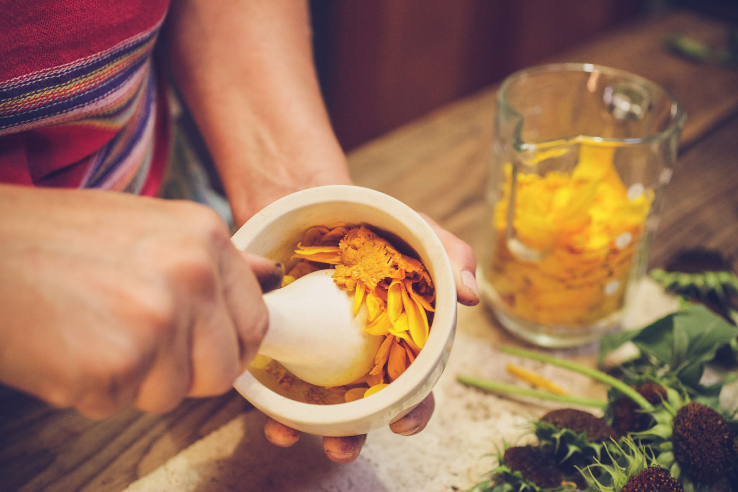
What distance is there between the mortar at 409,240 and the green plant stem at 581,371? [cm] 14.2 centimetres.
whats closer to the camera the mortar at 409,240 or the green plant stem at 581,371 The mortar.
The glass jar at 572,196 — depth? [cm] 34.9 centimetres.
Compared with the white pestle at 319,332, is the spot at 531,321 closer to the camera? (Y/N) N.
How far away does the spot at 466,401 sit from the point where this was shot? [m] 0.365 metres.
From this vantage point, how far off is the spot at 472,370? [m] 0.381 metres.
